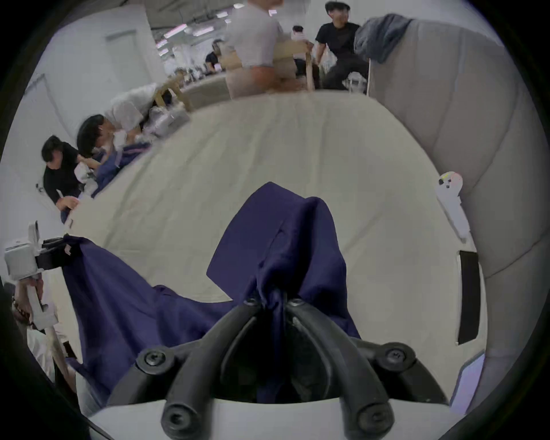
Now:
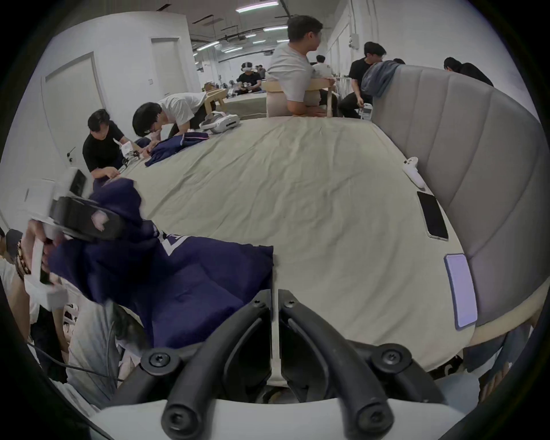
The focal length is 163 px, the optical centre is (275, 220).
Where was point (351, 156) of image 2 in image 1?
[349, 168]
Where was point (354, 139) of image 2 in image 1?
[350, 126]
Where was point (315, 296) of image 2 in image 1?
out of view
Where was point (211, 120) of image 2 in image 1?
[153, 121]
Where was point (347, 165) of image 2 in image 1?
[345, 196]
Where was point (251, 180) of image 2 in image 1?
[169, 250]
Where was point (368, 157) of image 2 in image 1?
[381, 168]
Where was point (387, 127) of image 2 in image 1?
[397, 105]
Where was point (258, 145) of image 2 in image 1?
[195, 158]
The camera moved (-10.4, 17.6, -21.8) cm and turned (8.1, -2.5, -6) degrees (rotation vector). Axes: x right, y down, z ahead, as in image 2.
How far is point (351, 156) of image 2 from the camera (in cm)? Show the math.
Match in image 1: (349, 168)
Lens distortion: too large to triangulate
Estimated depth ≈ 48.4 cm
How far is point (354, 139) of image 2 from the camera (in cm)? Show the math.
Match in image 1: (350, 126)
Lens distortion: too large to triangulate
Estimated depth ≈ 58.3 cm
